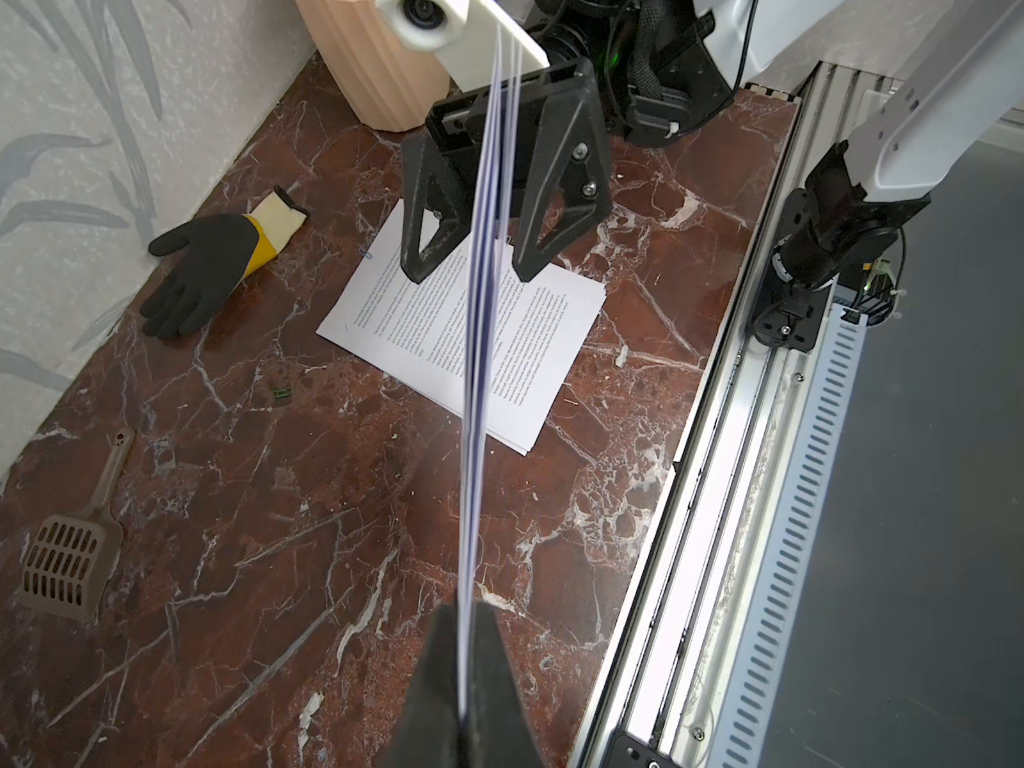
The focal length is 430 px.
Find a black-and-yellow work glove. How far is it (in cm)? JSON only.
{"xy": [231, 244], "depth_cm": 56.2}
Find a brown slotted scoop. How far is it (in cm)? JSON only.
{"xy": [77, 542], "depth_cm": 47.3}
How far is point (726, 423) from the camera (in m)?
0.472
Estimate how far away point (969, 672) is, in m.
0.387
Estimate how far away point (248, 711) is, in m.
0.429
